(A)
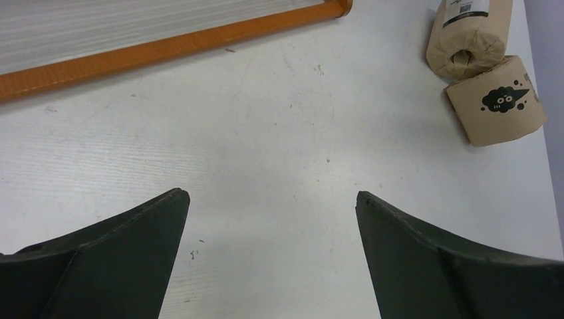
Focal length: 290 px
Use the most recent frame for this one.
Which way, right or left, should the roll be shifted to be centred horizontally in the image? left
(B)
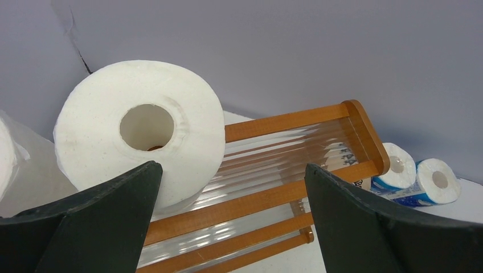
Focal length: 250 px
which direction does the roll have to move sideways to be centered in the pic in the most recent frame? right
